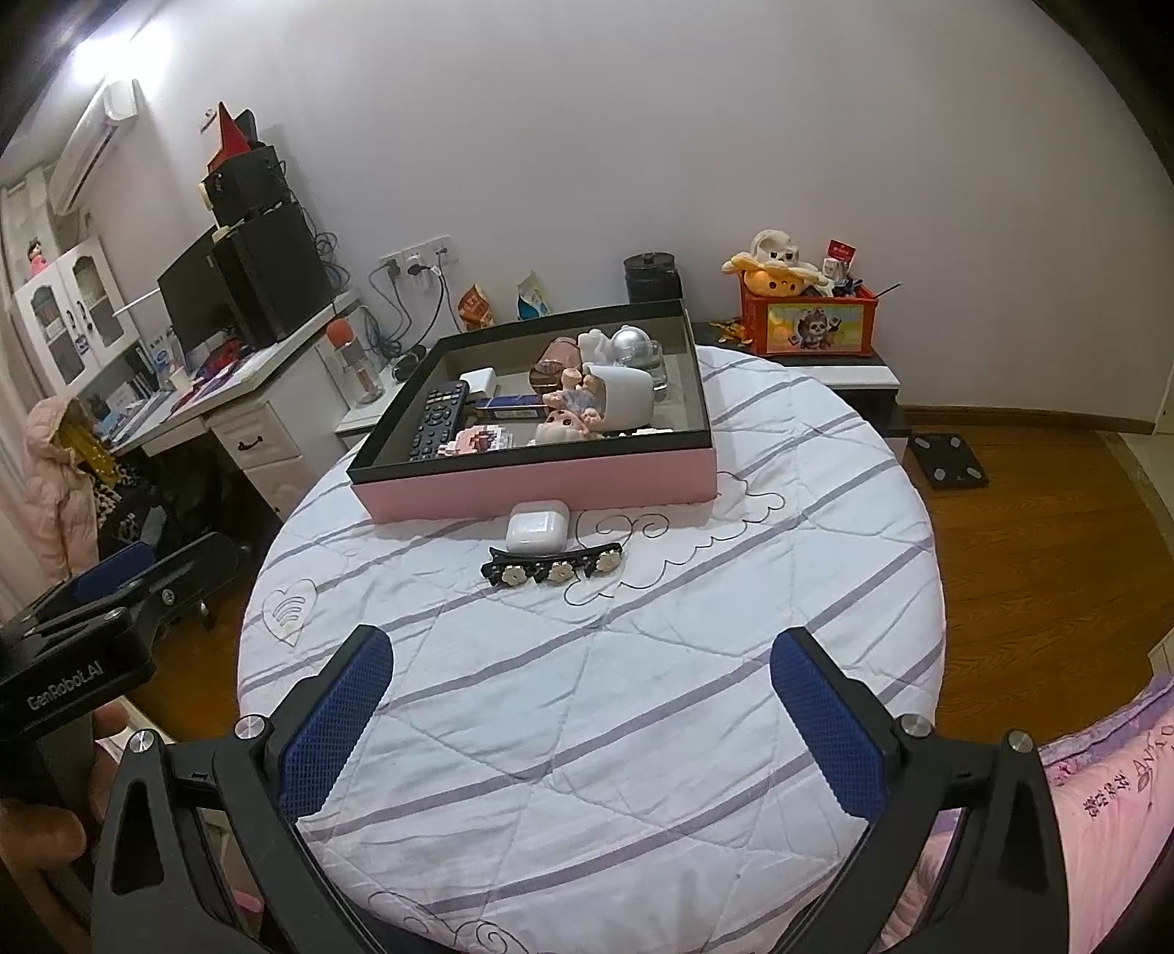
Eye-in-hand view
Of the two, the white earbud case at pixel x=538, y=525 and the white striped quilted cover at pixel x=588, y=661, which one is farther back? The white earbud case.
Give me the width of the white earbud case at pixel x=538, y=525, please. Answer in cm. 4.1cm.
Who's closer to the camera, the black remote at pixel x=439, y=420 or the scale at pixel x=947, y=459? The black remote.
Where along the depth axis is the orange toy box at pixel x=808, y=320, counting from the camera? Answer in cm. 89.8cm.
